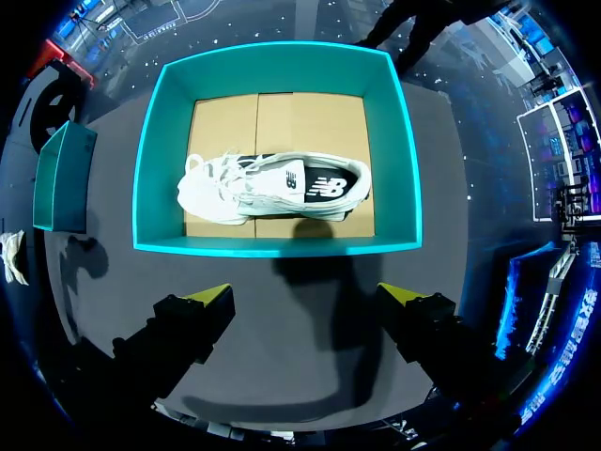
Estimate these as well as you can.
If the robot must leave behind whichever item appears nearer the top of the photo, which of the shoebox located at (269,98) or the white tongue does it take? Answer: The white tongue
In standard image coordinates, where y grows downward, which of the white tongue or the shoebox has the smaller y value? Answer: The shoebox
